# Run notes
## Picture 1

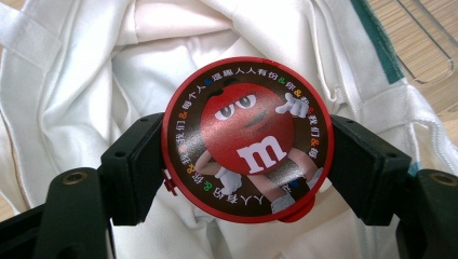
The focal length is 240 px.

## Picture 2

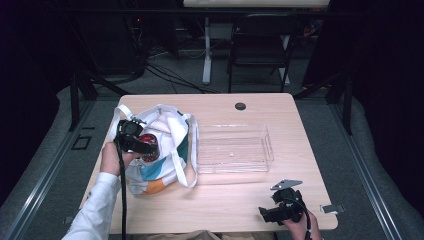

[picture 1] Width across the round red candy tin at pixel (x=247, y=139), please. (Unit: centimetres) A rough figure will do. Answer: 7
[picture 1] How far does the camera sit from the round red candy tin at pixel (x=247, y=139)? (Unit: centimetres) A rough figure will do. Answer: 9
